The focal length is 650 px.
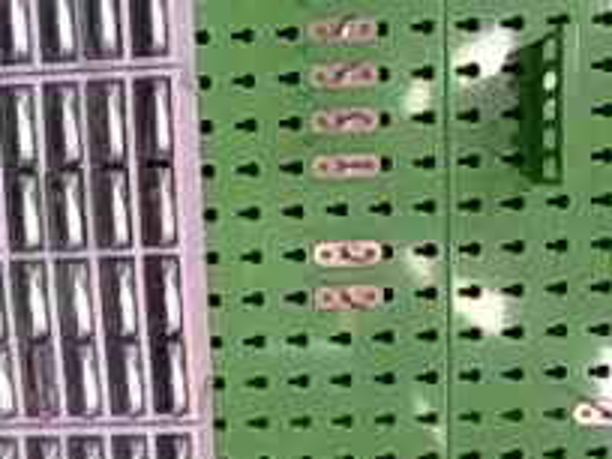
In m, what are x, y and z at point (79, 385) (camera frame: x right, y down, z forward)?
(-0.215, 0.148, 0.592)

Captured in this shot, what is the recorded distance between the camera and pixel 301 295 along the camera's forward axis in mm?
763

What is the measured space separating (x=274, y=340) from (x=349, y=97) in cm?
28.9

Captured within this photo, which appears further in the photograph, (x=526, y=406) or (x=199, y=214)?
(x=526, y=406)

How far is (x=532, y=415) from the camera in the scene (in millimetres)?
773

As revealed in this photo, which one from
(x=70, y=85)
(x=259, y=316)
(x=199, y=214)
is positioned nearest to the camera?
(x=70, y=85)

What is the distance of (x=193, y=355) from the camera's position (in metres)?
0.61

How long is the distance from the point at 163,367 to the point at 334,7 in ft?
1.40

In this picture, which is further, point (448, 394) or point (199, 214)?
point (448, 394)

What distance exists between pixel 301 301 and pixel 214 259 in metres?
0.11

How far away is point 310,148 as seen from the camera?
73.5 centimetres

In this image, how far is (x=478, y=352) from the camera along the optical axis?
0.76 meters

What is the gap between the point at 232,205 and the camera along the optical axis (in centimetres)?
73.5

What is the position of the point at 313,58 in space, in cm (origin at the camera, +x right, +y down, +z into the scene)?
(0.6, -18.9, 72.7)

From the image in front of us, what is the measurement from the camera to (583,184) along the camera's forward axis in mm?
754

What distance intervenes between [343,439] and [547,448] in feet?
0.78

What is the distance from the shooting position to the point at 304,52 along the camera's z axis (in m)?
0.73

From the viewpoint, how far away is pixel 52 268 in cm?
57.8

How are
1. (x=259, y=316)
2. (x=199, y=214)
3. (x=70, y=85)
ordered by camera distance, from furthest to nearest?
(x=259, y=316) > (x=199, y=214) > (x=70, y=85)

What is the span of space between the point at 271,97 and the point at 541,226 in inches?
13.24

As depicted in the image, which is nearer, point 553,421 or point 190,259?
point 190,259

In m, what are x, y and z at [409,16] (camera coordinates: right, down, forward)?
(0.111, -0.234, 0.729)

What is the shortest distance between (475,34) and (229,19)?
0.27 metres
